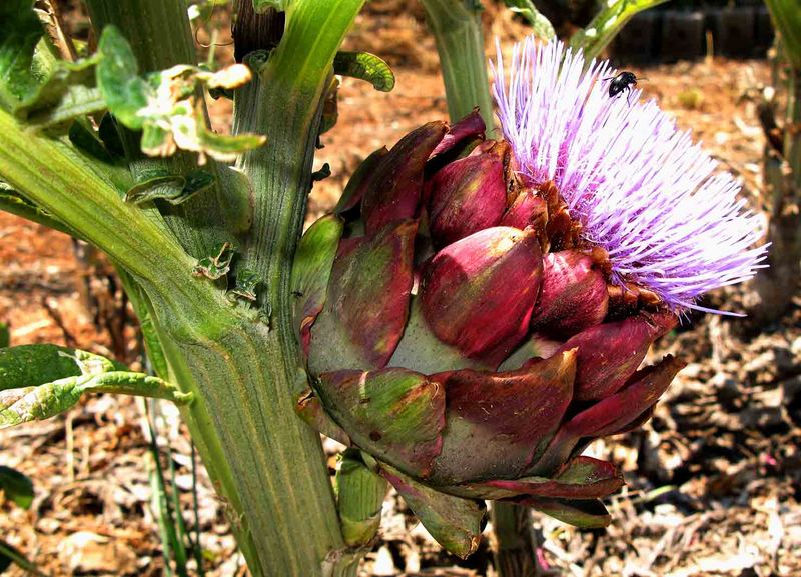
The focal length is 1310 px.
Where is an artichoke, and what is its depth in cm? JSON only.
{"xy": [489, 315], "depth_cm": 32.0}
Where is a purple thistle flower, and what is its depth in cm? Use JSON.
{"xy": [627, 175], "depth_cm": 35.5}
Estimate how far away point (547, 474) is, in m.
0.33
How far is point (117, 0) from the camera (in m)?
0.29
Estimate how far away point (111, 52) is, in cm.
25.6
